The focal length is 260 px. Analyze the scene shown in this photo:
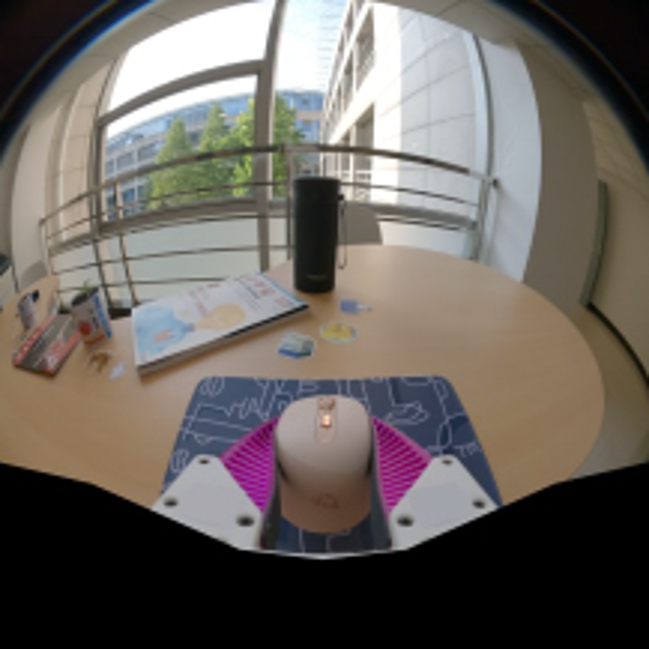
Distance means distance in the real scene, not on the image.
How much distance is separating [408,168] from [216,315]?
1.735 m

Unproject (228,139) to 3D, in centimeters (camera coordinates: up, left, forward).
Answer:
(115.5, 59.6, 124.1)

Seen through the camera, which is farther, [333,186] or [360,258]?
[360,258]

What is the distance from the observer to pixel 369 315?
0.430 metres

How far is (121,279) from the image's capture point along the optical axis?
1.676 metres

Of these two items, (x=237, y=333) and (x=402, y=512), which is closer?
(x=402, y=512)

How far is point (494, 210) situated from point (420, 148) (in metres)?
1.305

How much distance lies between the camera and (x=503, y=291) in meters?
0.566

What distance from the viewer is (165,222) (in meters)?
1.479

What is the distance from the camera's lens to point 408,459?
101 mm

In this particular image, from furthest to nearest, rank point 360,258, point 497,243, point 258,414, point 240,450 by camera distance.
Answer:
1. point 497,243
2. point 360,258
3. point 258,414
4. point 240,450

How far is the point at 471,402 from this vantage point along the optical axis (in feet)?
0.884

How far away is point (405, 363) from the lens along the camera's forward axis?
1.087 feet

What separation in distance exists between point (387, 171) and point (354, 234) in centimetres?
68.1

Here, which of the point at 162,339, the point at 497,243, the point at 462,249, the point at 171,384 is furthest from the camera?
the point at 462,249

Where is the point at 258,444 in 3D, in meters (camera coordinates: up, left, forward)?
(-0.058, 0.032, 0.115)

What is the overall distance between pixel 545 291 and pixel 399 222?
3.874 feet

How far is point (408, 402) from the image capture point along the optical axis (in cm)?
27.2

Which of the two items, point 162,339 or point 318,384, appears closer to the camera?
point 318,384

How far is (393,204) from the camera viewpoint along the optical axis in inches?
62.21

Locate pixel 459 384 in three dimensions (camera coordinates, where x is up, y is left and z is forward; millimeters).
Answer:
(-76, -171, 296)

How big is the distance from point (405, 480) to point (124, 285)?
232.7 centimetres

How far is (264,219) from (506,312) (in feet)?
4.770
